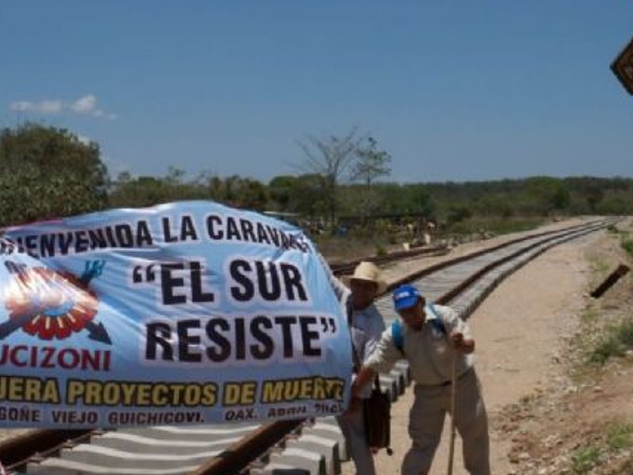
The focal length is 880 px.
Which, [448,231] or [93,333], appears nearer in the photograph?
[93,333]

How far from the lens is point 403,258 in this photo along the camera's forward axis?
35.5m

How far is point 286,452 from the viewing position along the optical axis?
22.1 feet

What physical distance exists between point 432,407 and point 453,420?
0.16 metres

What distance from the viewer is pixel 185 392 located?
213 inches

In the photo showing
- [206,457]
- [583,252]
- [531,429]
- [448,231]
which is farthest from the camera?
[448,231]

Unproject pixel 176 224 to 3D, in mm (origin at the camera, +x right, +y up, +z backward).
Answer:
(-922, 88, -5840)

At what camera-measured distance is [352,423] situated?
19.9 ft

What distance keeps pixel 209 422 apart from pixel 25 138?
3155 centimetres

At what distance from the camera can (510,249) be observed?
140ft

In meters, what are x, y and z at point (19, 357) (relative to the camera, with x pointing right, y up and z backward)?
(-1.76, -0.71, -5.29)

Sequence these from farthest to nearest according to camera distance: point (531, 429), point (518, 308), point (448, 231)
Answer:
point (448, 231) → point (518, 308) → point (531, 429)

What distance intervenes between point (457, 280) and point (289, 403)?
60.7 feet

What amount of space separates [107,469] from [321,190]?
1955 inches

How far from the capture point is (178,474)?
6.28 m

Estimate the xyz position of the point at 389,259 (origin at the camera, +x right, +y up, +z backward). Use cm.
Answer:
(282, -85, -3386)

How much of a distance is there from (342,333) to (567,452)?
8.56 ft

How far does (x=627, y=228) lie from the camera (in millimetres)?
78824

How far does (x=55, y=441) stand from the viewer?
22.9 feet

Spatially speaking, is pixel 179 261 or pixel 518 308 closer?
pixel 179 261

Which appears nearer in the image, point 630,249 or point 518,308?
point 518,308

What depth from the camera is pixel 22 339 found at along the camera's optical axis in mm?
5315

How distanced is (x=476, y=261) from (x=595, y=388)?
23210mm
